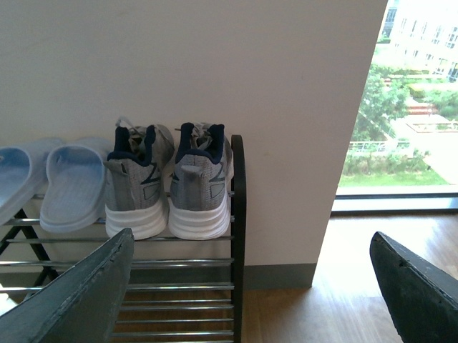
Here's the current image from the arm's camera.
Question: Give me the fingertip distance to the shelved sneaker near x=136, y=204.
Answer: The distance separating the shelved sneaker near x=136, y=204 from the fingertips is 29.4 centimetres.

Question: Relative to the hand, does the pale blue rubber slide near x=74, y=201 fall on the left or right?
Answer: The pale blue rubber slide near x=74, y=201 is positioned to the gripper's left.

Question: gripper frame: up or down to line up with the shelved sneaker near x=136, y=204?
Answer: To aim directly at the shelved sneaker near x=136, y=204, the end effector must shift, in its own frame, down.

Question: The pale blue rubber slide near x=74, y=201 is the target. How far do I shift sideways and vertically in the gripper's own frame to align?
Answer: The sideways and vertical offset from the gripper's axis to the pale blue rubber slide near x=74, y=201 is 22.4 centimetres to the left and 16.0 centimetres down.

